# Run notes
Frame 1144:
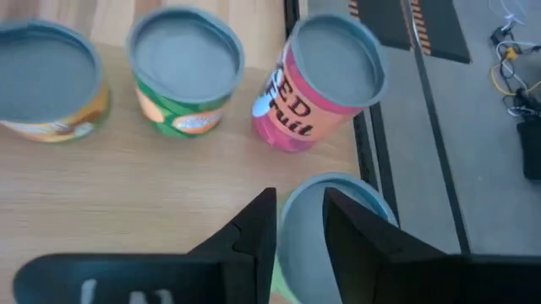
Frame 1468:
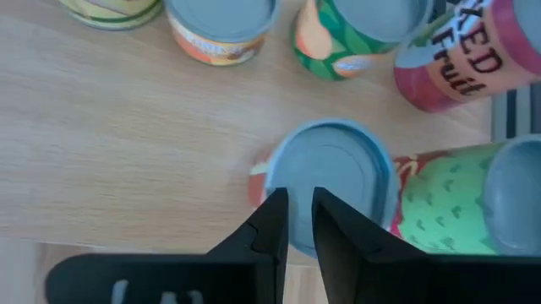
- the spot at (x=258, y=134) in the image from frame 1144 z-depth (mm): 218
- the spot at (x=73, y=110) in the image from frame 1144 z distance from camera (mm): 145
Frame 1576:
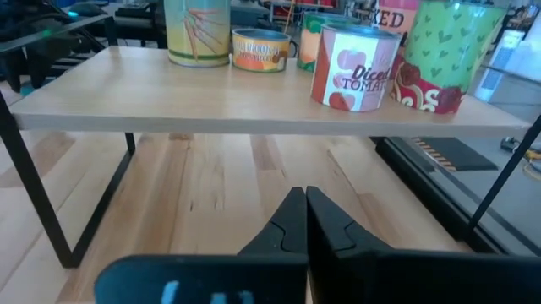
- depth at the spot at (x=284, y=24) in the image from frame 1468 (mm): 187
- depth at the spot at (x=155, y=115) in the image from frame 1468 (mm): 159
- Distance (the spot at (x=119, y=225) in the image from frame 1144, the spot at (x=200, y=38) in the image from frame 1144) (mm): 123
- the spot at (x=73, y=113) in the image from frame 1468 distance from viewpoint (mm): 147
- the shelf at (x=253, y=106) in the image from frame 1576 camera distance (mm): 223
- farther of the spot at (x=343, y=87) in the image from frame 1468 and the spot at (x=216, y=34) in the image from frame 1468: spot at (x=343, y=87) in the image from frame 1468
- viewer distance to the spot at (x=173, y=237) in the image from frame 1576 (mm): 275
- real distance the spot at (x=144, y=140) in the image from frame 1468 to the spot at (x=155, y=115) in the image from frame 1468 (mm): 16
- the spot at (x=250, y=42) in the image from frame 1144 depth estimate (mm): 249
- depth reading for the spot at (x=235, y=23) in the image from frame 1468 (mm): 143
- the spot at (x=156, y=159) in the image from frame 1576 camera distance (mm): 413
